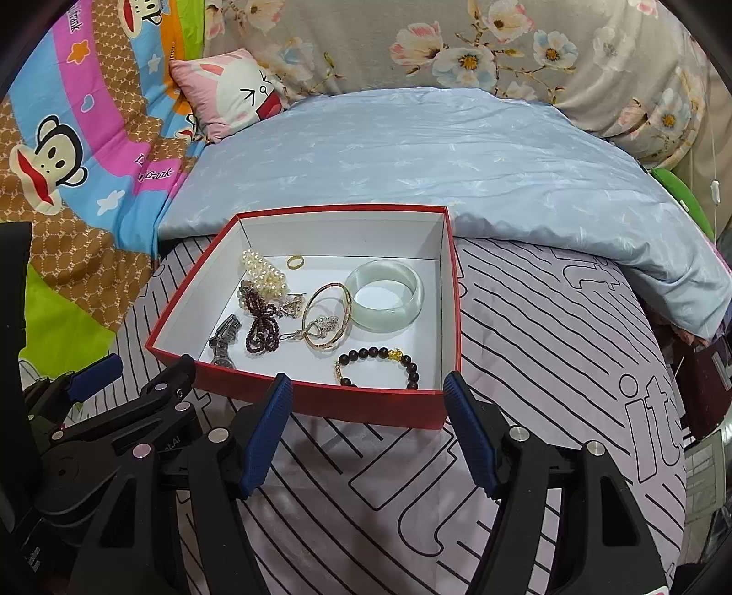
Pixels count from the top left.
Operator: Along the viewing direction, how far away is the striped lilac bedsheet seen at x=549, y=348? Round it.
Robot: Approximately 21 cm.
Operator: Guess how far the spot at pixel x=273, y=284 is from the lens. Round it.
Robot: Around 26 cm.
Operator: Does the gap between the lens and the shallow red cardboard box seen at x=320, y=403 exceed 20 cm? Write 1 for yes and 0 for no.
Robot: 0
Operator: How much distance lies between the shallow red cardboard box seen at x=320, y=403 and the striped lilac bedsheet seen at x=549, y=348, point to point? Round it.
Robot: 20 cm or so.
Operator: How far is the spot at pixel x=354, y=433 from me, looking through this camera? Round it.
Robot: 19 cm.
